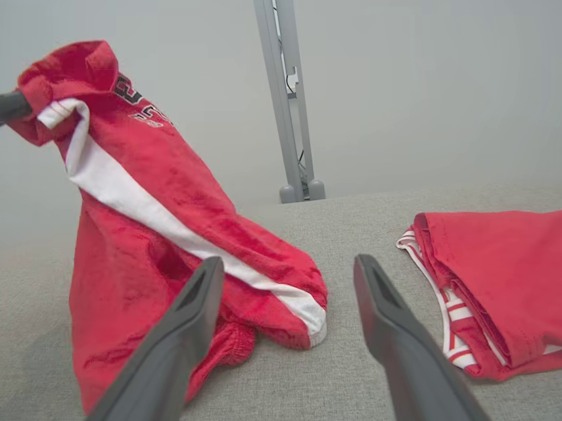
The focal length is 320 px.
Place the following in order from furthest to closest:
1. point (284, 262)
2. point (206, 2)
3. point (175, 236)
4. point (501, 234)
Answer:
point (206, 2), point (501, 234), point (284, 262), point (175, 236)

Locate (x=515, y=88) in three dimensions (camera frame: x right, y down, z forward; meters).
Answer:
(0.514, -0.268, 0.695)

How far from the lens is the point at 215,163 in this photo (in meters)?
0.809

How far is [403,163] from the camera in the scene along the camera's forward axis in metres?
0.803

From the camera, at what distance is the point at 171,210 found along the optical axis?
226 millimetres

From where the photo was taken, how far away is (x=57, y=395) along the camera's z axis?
25.3cm

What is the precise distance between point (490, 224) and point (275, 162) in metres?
0.562

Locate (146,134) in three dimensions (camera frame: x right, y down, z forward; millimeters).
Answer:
(-98, -55, 238)

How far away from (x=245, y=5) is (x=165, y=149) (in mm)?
536

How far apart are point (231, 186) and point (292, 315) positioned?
2.067ft

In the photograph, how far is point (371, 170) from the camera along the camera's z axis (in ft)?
2.682

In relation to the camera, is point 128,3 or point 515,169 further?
point 515,169

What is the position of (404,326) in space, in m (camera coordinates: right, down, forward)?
(0.029, 0.027, 0.076)

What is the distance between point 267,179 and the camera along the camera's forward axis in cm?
83.5

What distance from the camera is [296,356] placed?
247mm

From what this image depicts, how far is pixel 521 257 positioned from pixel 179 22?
2.305 feet

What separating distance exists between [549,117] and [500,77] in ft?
0.551

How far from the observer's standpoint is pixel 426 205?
15.98 inches

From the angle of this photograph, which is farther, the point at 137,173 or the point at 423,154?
the point at 423,154

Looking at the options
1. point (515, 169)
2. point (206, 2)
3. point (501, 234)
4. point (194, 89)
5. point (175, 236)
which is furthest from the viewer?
point (515, 169)

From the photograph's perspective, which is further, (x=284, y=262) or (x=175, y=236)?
(x=284, y=262)

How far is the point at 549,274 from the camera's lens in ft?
0.816

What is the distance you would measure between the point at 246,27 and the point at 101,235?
0.579m
